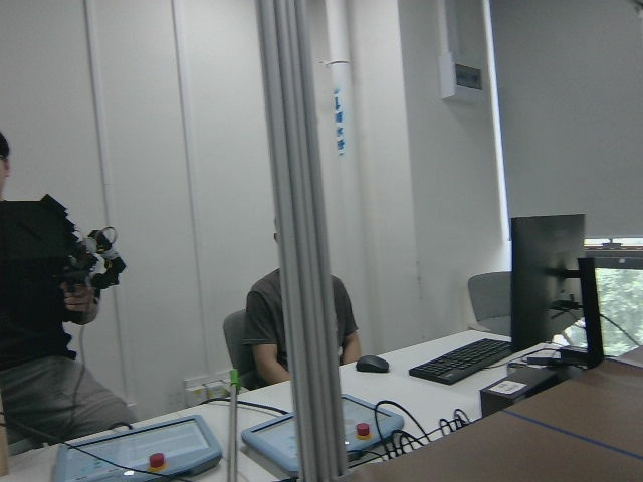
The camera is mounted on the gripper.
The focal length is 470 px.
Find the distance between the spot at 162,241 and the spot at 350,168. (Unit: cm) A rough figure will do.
106 centimeters

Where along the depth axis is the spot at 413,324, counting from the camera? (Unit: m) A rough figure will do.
2.43 meters

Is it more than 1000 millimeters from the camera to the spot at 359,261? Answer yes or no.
yes

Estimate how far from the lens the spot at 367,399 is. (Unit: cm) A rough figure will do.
118 centimeters

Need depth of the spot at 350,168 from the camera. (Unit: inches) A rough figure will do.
101 inches

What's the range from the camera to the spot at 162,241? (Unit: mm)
2205 millimeters

